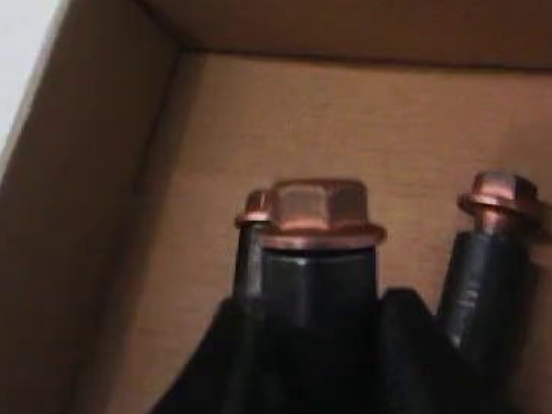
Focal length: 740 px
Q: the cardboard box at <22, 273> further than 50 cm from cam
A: Nope.
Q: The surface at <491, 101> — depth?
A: It's about 19.4 cm away.
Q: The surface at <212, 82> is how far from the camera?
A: I'd say 22.1 cm.
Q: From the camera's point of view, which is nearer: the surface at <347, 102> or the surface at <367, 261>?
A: The surface at <367, 261>.
